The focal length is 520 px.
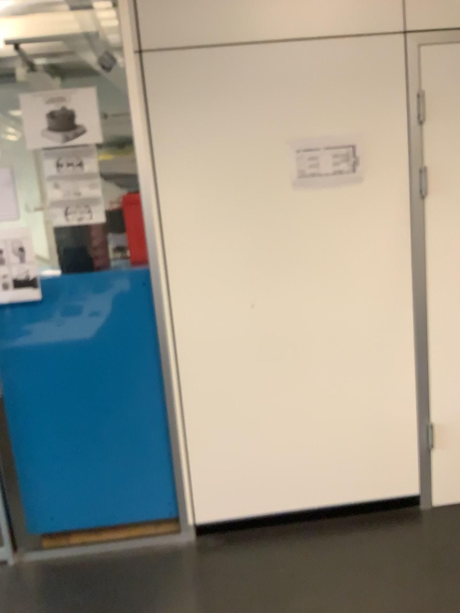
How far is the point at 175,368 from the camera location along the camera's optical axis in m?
2.24

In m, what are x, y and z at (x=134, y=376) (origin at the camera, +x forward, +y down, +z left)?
(2.28, 0.31, 0.42)

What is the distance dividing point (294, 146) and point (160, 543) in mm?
1846

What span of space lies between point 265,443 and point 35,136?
161 centimetres

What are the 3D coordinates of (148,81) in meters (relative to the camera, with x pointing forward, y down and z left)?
(2.04, -0.88, 0.32)

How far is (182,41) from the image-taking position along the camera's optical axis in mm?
2023

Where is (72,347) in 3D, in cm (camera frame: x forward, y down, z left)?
(223, 18, 68)

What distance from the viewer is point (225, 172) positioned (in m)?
2.13

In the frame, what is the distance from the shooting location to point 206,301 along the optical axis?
87.0 inches

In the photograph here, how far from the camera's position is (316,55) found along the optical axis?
2080 mm

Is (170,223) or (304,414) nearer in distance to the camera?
(170,223)

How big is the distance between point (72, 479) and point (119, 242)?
126 centimetres

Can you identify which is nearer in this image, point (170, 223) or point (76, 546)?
point (170, 223)

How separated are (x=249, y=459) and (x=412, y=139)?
1552 mm

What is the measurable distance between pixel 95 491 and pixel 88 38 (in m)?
3.38

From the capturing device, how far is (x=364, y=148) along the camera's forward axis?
2.16 metres

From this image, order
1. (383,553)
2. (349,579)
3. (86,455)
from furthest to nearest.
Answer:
(86,455), (383,553), (349,579)

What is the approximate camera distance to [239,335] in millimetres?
2248

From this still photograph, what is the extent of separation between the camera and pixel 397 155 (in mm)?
2170

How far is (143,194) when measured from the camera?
2.13 m

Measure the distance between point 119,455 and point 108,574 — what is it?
484 mm

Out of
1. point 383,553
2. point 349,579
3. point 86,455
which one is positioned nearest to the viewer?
point 349,579
